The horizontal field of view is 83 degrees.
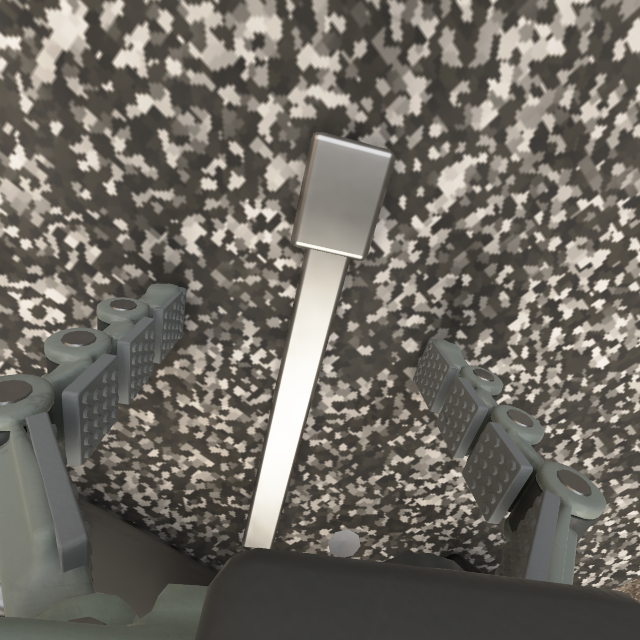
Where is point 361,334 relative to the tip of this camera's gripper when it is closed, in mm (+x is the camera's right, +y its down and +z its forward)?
(23, -4, 7)

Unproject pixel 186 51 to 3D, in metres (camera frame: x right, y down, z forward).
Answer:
(-0.042, -0.084, 0.113)

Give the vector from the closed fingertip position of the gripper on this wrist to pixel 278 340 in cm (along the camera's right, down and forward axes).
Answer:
(-1.3, -0.1, 0.7)

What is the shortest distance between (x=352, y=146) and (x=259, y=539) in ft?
0.666

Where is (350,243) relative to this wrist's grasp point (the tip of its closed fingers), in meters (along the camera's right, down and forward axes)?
(0.017, -0.038, -0.015)

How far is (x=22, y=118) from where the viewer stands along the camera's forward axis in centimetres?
11.9

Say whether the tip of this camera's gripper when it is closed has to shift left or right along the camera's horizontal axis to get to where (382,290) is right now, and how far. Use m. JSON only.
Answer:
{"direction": "right", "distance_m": 0.031}

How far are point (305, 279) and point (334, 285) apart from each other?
1.2 cm

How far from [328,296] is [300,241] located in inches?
0.97

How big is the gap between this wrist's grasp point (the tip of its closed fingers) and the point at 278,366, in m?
0.021

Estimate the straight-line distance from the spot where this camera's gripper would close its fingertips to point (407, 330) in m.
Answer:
0.044

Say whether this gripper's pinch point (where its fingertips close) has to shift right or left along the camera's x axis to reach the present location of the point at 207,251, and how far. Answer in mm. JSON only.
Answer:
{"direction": "left", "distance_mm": 38}

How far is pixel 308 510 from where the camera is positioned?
0.658 ft

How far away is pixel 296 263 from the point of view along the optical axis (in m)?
0.142

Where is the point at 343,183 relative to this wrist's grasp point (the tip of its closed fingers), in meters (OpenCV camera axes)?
(0.013, -0.057, -0.024)

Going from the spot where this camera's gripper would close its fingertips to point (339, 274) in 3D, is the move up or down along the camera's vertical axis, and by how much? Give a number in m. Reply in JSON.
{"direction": "up", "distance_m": 0.027}

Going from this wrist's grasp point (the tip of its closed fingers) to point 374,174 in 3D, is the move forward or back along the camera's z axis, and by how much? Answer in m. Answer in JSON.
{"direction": "back", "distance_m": 0.025}

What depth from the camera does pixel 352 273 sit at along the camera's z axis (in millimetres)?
145

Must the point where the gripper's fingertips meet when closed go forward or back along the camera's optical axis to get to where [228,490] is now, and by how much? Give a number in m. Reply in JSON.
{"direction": "forward", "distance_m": 0.043}

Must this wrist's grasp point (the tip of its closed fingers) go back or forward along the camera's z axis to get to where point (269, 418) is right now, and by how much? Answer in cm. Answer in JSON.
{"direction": "forward", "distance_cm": 1.9}
